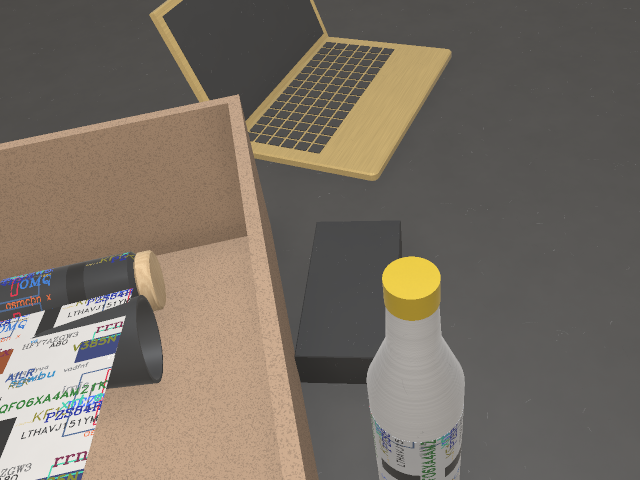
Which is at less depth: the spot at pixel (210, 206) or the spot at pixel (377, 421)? spot at pixel (377, 421)
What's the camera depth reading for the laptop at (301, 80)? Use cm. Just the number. 91.9
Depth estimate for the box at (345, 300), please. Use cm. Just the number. 57.8
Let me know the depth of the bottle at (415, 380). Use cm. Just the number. 36.3
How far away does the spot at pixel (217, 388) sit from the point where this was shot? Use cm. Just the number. 57.1
